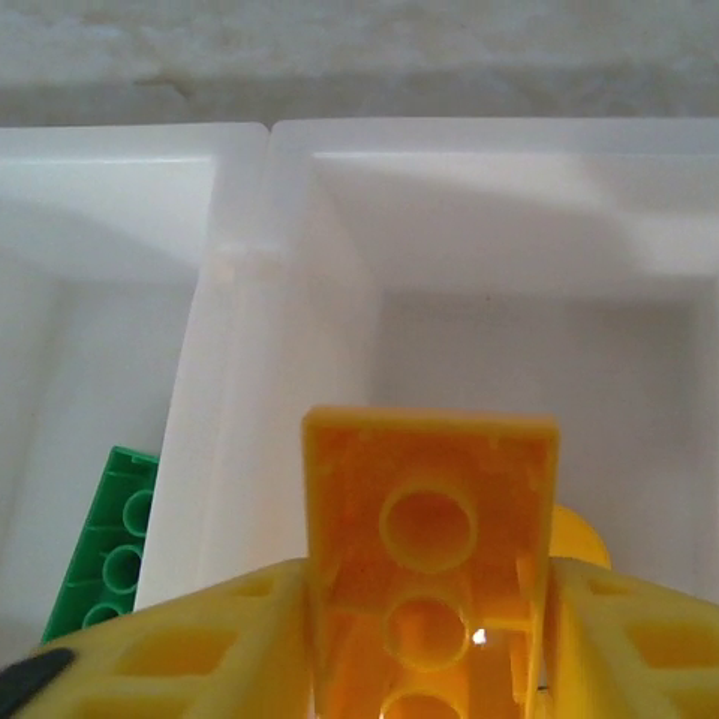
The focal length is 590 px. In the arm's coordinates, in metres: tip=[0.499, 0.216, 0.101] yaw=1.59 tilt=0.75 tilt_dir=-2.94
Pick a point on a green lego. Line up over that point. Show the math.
Green lego: at (99, 587)
Spot straight below the gripper: (431, 588)
Error right in the picture ≈ -0.105 m
Error up in the picture ≈ -0.005 m
Picture right, in the arm's axes = (cos(yaw), sin(yaw)) = (cos(1.59), sin(1.59)) = (-0.019, 1.000)
Picture up, in the arm's axes = (-sin(yaw), cos(yaw)) = (-1.000, -0.019)
Move = error right * picture right + error up * picture up = -0.105 * (-0.019, 1.000) + (-0.005) * (-1.000, -0.019) = (0.007, -0.105) m
New position = tip + move = (0.499, 0.216) + (0.007, -0.105) = (0.506, 0.111) m
Length of the move = sqrt(0.007^2 + (-0.105)^2) = 0.105 m
Lined up before moving (within 0.02 m)? 0.105 >= 0.02, so no
